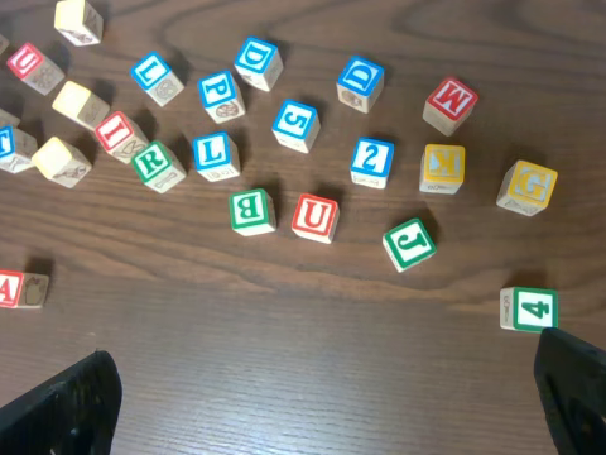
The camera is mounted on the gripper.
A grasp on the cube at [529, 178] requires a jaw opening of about 3 centimeters.
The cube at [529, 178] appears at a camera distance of 31 centimeters.
